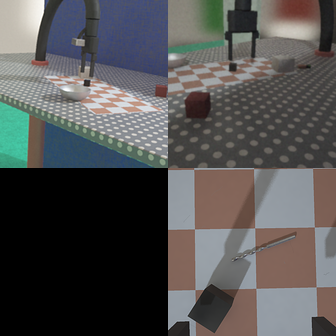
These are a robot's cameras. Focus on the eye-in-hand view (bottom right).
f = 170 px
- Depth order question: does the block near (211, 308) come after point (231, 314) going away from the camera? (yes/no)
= No.
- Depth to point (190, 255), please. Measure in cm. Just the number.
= 14.9
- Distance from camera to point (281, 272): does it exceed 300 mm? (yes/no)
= No.
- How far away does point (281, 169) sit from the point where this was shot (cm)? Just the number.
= 15.3
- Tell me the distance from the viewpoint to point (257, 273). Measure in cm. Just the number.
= 15.0
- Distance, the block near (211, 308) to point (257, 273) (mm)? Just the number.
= 47
